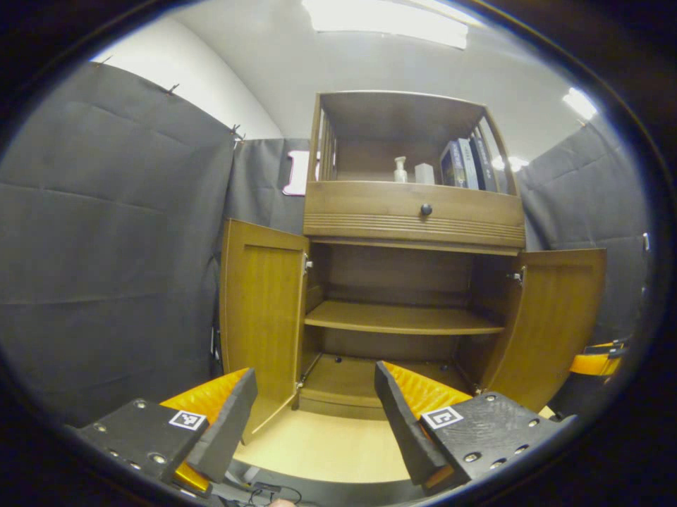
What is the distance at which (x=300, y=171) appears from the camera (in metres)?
1.117

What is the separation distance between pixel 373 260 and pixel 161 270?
0.862 metres

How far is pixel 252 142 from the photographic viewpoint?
1.147 meters

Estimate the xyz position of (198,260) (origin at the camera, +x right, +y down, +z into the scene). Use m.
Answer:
(-0.675, 0.040, 0.942)

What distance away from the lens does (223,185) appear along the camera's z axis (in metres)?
1.099

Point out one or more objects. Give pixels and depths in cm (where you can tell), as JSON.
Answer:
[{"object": "pale table", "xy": [328, 447]}, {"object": "shoe cabinet", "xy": [413, 212], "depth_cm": 44.8}, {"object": "inner shelf", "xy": [401, 318]}]

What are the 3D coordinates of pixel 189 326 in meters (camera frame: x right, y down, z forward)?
(-0.702, 0.401, 0.852)

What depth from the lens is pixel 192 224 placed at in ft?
2.958

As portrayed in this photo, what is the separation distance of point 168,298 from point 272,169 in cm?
93.0

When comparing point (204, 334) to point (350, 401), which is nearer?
point (350, 401)

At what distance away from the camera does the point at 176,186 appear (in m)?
0.789

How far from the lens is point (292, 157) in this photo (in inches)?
44.79

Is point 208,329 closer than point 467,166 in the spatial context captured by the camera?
No

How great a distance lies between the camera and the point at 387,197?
0.466 metres

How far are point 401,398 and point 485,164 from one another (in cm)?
71.8

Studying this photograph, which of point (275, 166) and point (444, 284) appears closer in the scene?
point (444, 284)

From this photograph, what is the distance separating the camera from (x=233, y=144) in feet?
3.730

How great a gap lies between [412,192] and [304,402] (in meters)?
0.629
